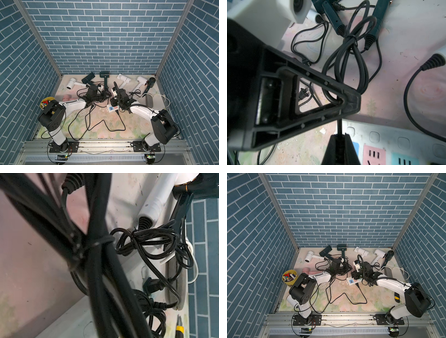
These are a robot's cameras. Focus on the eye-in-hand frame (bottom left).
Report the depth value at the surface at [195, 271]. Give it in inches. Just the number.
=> 24.1
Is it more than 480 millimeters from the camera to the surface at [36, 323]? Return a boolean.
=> False
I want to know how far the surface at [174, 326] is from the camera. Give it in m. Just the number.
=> 0.481
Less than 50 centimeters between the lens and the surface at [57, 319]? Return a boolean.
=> True
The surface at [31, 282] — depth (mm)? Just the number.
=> 194
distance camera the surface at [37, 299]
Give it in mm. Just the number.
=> 200
